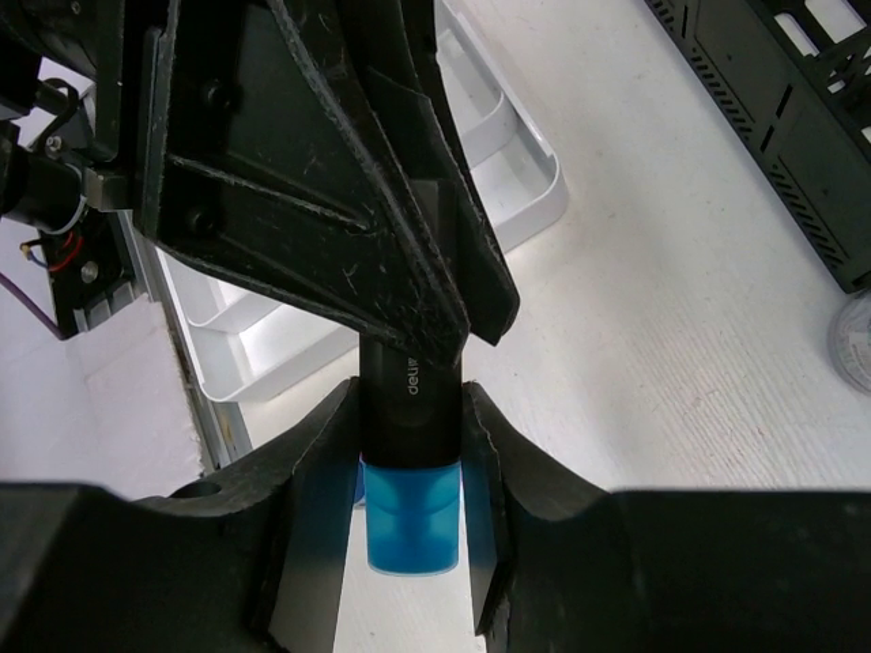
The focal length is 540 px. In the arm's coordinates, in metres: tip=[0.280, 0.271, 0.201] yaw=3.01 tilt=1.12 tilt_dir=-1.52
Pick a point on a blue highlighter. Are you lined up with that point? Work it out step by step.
Blue highlighter: pixel (408, 524)
Where the gripper would land, going straight down: (413, 393)
Gap right in the image: about 0.000 m
Gap up in the image: about -0.034 m
Image right, in the arm's axes = (cos(yaw), sin(yaw)) = (cos(3.01), sin(3.01)) = (-0.991, 0.131)
Image up, in the arm's axes = (-sin(yaw), cos(yaw)) = (-0.131, -0.991)
Move = gap right * image right + gap up * image up = 0.000 * (-0.991, 0.131) + (-0.034) * (-0.131, -0.991) = (0.004, 0.034) m
Goal = tip + move = (0.280, 0.271) + (0.004, 0.034) = (0.284, 0.305) m
Distance to move = sqrt(0.004^2 + 0.034^2) = 0.034 m
Lined up (within 0.02 m)? 0.034 >= 0.02, so no
